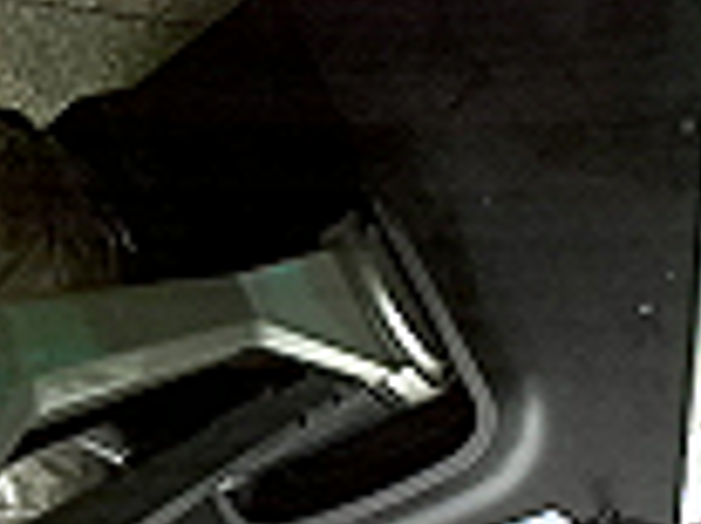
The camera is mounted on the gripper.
Give the 3D distance separating the spot at pixel x=404, y=125 and the spot at pixel x=473, y=364.
Answer:
17.2 centimeters
How far would I have to move to get from the spot at pixel x=425, y=132 to the spot at pixel x=547, y=330 in a straight line?
Answer:
15.7 centimeters
Depth estimate for the spot at pixel x=370, y=227, please.
Answer:
38.3 centimeters
How far is the spot at pixel x=370, y=227 from the spot at pixel x=473, y=459?
Answer:
15.6 centimeters
What's the distance to the spot at pixel x=473, y=364 from the camera position?
Answer:
37.0 centimeters
i need the depth for the spot at pixel x=473, y=459
Answer:
36.8 centimeters
